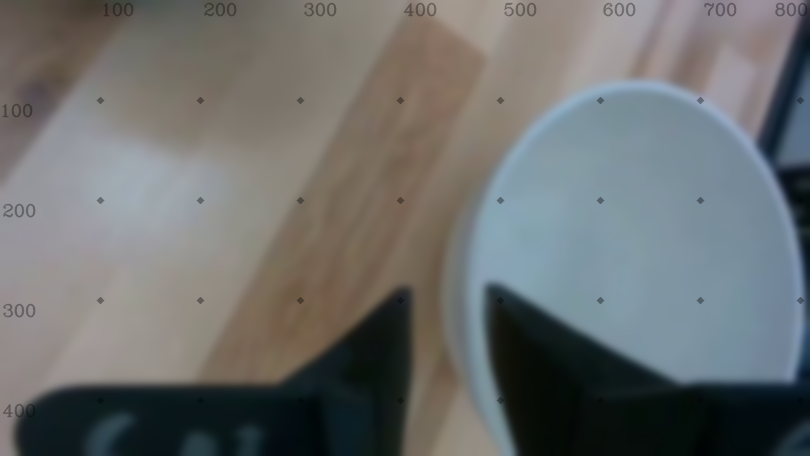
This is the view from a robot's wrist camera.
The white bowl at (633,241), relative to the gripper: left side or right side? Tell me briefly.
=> Right for the white bowl at (633,241).
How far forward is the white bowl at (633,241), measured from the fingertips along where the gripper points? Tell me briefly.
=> Roughly 8.4 centimetres ahead of the tips.
